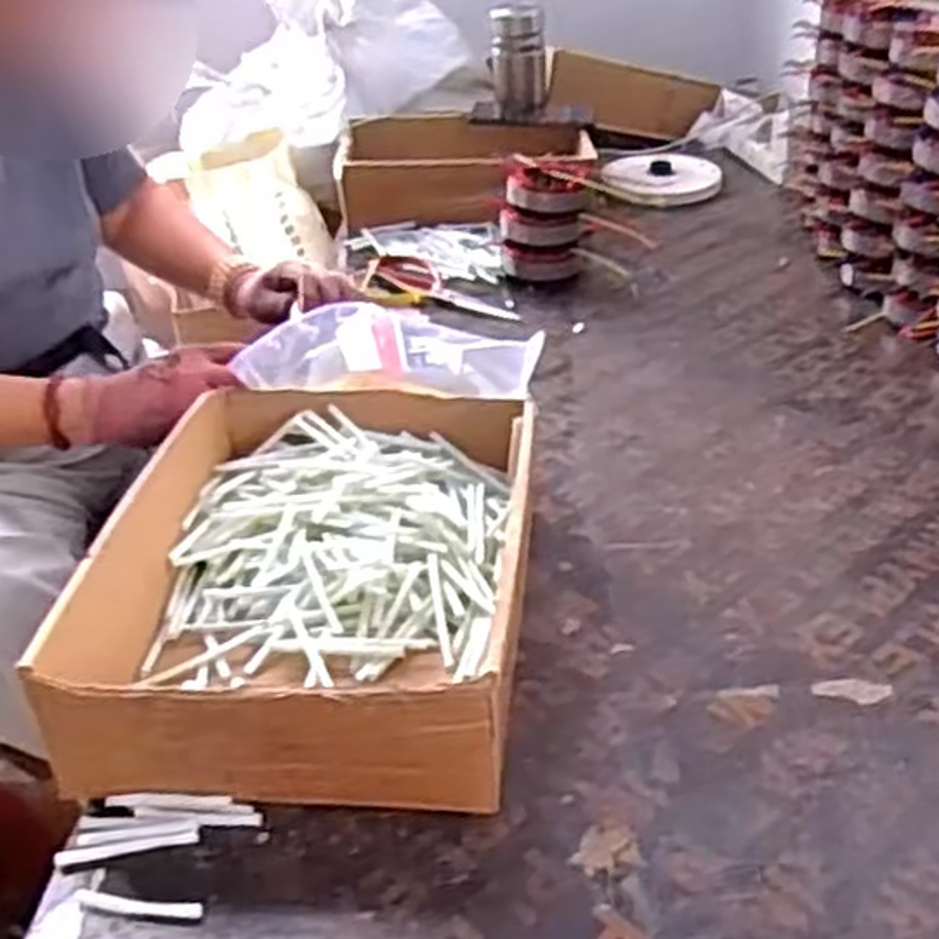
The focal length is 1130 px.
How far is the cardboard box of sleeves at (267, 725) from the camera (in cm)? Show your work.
Edges: (20, 661), (517, 657)
Real size ≈ 31.4 cm
Size in pixels = √((517 - 20)² + (661 - 657)²) = 497 px
Depth = focal length · real size / size in pixels = 1130 · 31.4 / 497 = 71.4 cm
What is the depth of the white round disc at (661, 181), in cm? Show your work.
Edges: (601, 180), (723, 180)
Real size ≈ 16.4 cm
Size in pixels = 723 - 601 = 122 px
Depth = focal length · real size / size in pixels = 1130 · 16.4 / 122 = 151.9 cm
